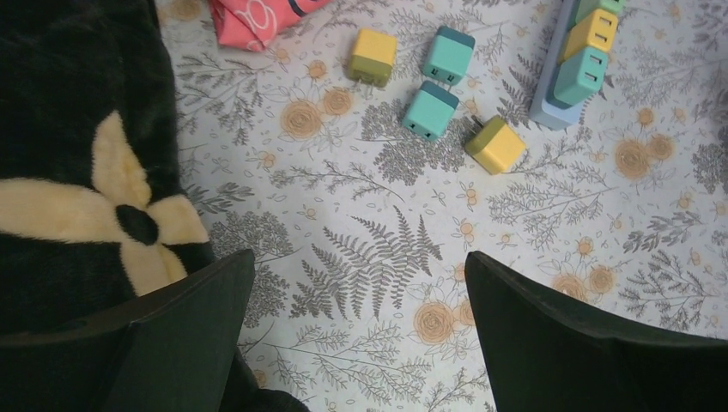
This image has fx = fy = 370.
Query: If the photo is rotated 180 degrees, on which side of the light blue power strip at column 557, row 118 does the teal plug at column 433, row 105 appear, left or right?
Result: Right.
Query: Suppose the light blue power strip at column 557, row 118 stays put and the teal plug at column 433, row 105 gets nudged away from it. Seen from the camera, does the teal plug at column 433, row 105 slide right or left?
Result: Left.
